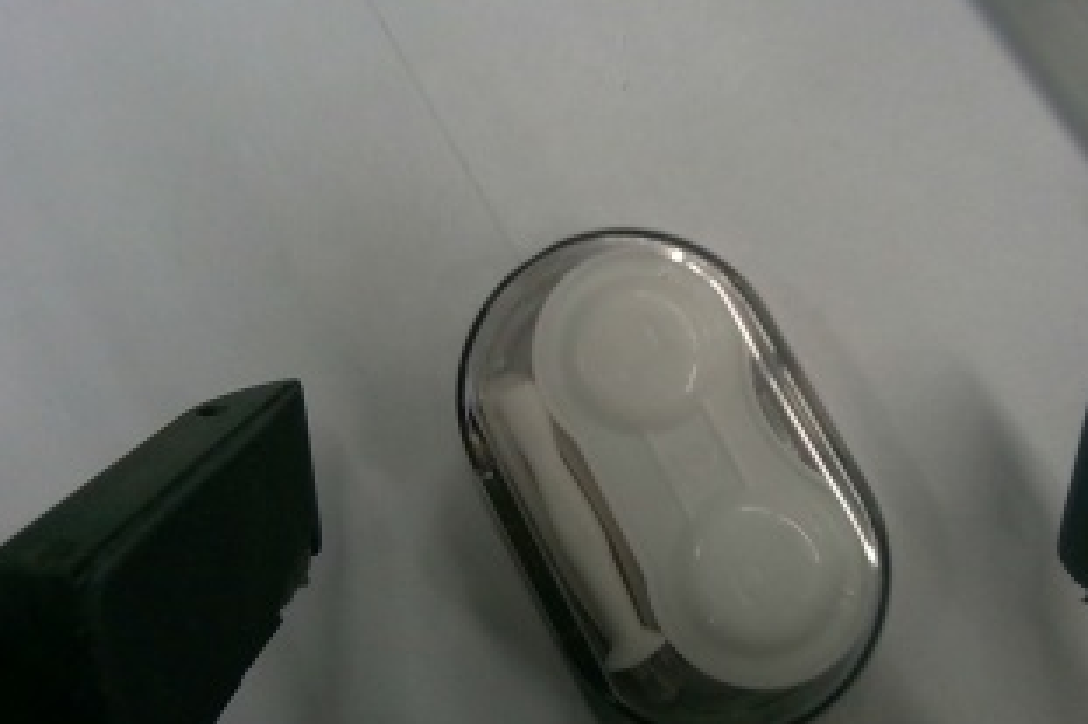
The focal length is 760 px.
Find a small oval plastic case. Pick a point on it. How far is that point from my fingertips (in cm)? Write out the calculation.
Where the fingertips would meet: at (674, 414), depth ≈ 11.2 cm
Small oval plastic case: at (673, 484), depth ≈ 9.2 cm
Forward = object depth - fingertip depth = 9.2 - 11.2 = -2.0 cm
Right of the fingertips ≈ -0.2 cm
Down from the fingertips ≈ 0.7 cm
Total distance = sqrt(forward^2 + right^2 + down^2) = sqrt((-2.0)^2 + (-0.2)^2 + 0.7^2) = 2.1 cm
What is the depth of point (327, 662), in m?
0.109
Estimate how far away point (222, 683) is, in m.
0.070
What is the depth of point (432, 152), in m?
0.118
